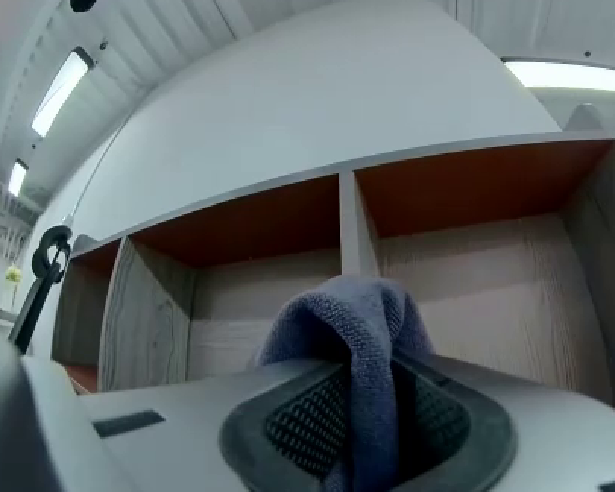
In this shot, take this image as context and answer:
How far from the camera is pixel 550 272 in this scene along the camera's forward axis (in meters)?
0.164

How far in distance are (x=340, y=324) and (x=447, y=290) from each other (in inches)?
7.44

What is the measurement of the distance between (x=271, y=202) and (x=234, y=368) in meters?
0.232

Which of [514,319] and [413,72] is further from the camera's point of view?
[413,72]

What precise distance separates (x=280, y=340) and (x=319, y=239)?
18.7 centimetres

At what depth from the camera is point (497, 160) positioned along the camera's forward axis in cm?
13.2

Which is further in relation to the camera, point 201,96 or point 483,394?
point 201,96

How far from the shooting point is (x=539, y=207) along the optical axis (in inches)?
6.87

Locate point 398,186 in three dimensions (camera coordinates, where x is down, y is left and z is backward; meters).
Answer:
(-0.051, -0.075, -0.178)

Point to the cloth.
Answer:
(353, 359)

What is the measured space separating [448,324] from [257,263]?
27.0cm

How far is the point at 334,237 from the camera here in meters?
0.279

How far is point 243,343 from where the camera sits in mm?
311

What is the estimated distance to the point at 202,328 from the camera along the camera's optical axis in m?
0.352

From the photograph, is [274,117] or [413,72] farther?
[274,117]

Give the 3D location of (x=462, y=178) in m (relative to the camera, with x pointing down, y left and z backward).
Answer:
(-0.058, -0.127, -0.158)

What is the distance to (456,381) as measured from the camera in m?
0.062

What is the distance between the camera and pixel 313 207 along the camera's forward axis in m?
0.220
